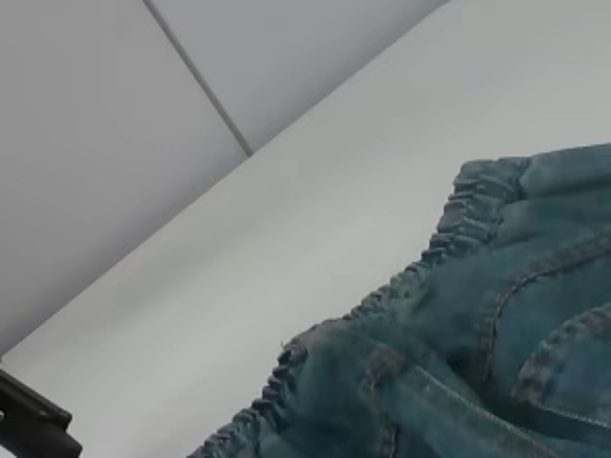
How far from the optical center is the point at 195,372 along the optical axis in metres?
0.658

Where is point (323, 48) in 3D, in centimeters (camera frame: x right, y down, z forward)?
(1.2, -12.9, 91.1)

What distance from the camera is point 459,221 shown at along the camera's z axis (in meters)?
0.577

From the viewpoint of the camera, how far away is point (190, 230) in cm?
85.0

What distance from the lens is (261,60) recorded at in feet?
2.931

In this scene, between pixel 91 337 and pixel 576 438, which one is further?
pixel 91 337

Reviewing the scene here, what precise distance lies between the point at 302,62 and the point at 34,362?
0.946ft

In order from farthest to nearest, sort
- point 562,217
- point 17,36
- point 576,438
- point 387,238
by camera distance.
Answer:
point 17,36, point 387,238, point 562,217, point 576,438

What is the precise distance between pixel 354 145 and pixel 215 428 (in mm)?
269

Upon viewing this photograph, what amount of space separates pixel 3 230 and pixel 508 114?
35.4cm

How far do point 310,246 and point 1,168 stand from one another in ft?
0.811

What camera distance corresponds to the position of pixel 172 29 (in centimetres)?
86.0

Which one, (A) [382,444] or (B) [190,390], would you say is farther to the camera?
(B) [190,390]

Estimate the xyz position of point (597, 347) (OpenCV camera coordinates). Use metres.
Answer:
(0.104, 0.043, 0.458)

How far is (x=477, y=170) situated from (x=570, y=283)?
0.111 meters

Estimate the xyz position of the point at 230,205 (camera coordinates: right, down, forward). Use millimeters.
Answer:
(-51, -16, 846)

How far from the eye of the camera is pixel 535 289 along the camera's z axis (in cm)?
50.4

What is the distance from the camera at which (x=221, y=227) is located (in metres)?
0.815

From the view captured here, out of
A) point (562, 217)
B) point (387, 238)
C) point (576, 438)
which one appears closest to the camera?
point (576, 438)

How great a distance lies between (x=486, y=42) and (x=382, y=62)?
10.7 centimetres

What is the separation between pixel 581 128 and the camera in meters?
0.640

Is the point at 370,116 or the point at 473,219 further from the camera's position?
the point at 370,116

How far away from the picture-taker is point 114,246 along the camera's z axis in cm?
88.4
